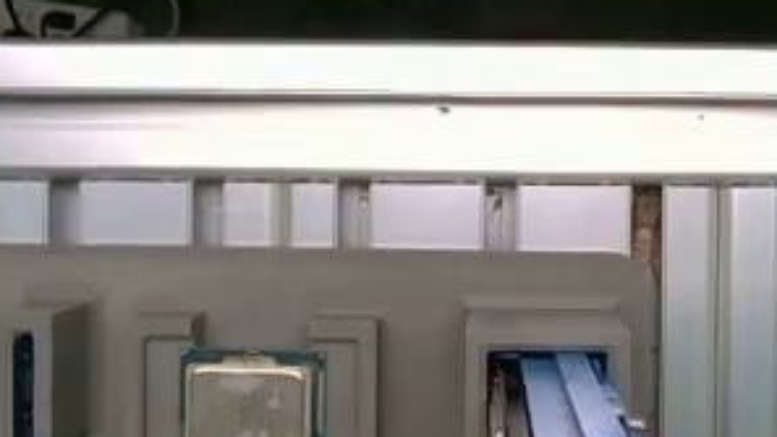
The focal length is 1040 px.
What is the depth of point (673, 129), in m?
0.283
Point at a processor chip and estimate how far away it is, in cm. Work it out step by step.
Position in the image: (249, 399)
Opposite edges: (185, 419), (321, 423)
Apparent span = sqrt((321 - 185)^2 + (423 - 419)^2) = 136 px
True span: about 3.5 cm
Distance = focal length * true span / apparent span = 1040 * 3.5 / 136 = 26.8 cm
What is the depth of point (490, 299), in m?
0.273
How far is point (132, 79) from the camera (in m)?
0.281
